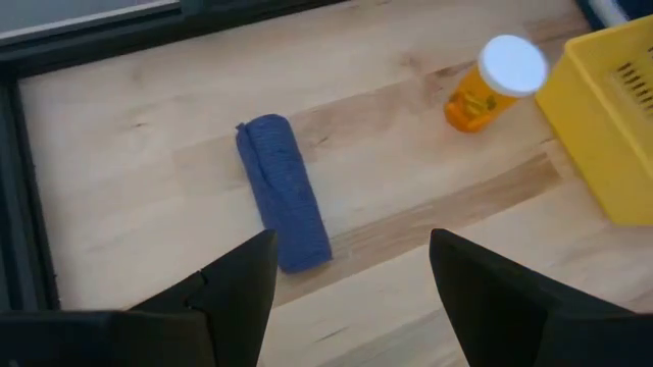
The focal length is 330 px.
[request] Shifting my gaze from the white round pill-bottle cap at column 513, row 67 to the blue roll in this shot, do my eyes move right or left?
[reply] left
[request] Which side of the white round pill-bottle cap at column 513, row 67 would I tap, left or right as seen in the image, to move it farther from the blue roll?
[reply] left
